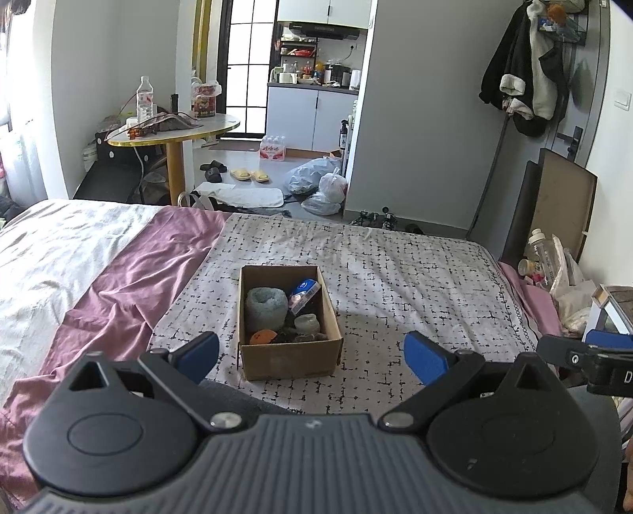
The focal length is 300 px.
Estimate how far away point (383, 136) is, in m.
1.551
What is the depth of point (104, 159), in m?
1.210
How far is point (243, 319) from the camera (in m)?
0.488
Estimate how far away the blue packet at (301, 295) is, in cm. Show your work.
Physical size ≈ 7.0 cm
Edges: (289, 310), (314, 280)
Size in pixels = √((314 − 289)² + (310 − 280)²) = 39 px
Depth = focal length × physical size / size in pixels = 300 × 7.0 / 39 = 53.8 cm
